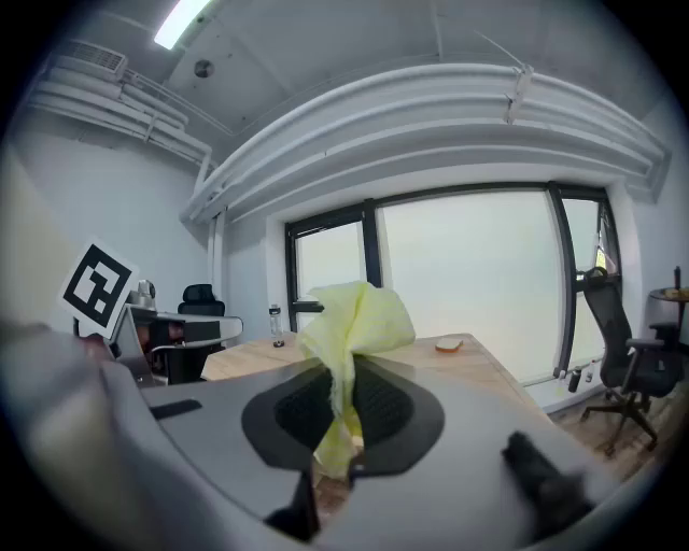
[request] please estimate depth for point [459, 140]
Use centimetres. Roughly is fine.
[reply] 80 cm
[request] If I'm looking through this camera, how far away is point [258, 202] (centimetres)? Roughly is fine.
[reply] 152 cm
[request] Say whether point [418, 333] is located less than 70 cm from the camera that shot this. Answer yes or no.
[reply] no
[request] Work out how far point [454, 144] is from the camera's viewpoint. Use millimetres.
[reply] 813 mm
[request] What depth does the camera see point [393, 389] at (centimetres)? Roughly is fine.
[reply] 7 cm
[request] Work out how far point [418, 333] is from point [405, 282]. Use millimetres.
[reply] 430 mm
